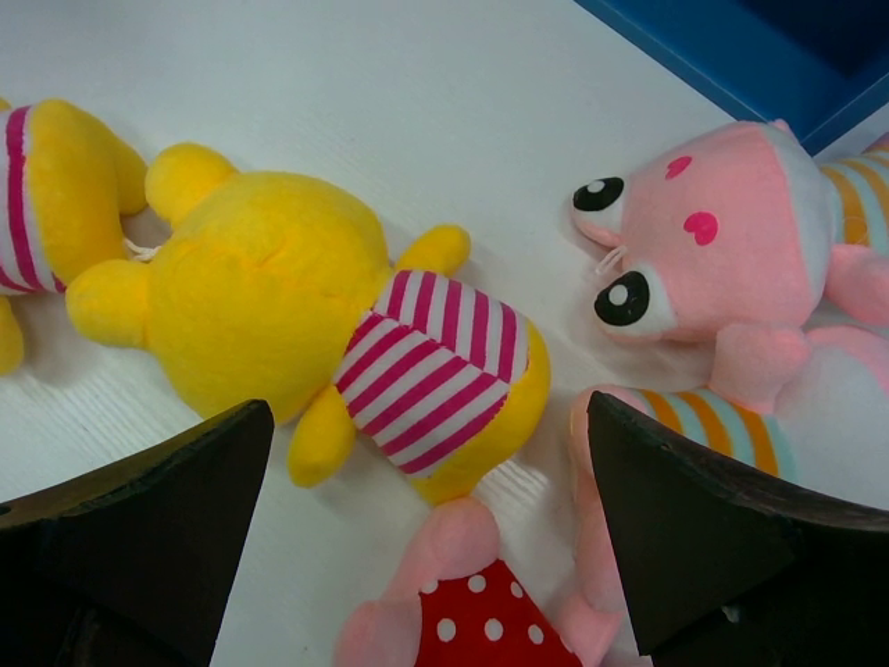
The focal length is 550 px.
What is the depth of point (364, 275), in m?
0.226
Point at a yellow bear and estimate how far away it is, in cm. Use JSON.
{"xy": [272, 298], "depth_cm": 21.2}
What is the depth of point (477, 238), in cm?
30.8
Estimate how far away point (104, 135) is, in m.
0.254
